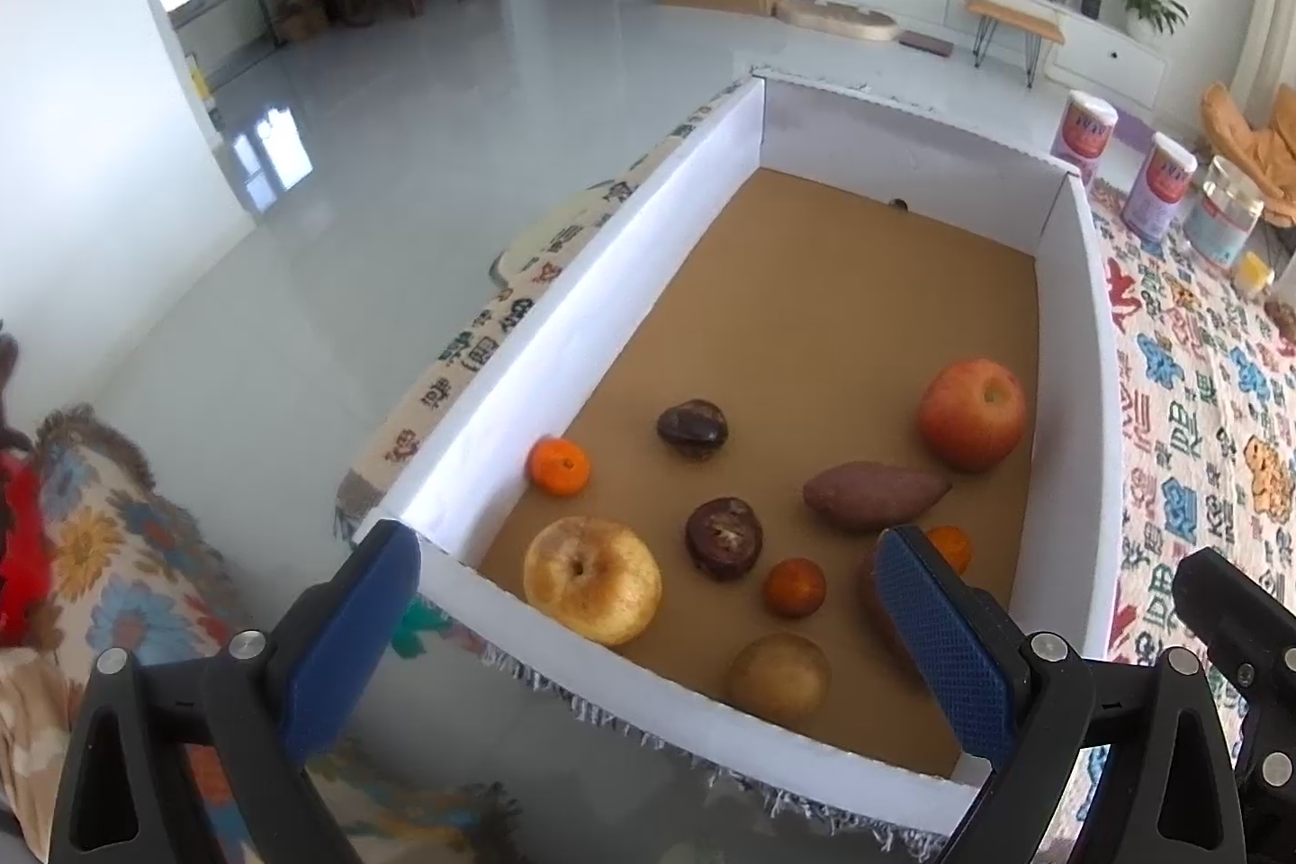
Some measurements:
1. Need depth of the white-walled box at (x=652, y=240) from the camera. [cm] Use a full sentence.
Along the camera's viewing axis, the white-walled box at (x=652, y=240) is 36.9 centimetres out.
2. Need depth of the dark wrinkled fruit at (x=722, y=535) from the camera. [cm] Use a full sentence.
Along the camera's viewing axis, the dark wrinkled fruit at (x=722, y=535) is 27.9 centimetres out.
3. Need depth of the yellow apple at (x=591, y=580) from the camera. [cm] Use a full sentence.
Along the camera's viewing axis, the yellow apple at (x=591, y=580) is 24.3 centimetres out.
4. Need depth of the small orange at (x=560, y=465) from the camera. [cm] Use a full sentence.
Along the camera's viewing axis, the small orange at (x=560, y=465) is 31.2 centimetres out.
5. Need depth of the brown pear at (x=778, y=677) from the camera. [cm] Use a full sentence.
Along the camera's viewing axis, the brown pear at (x=778, y=677) is 21.9 centimetres out.
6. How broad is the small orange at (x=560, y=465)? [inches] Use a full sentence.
A grasp on the small orange at (x=560, y=465) requires a jaw opening of about 1.5 inches.
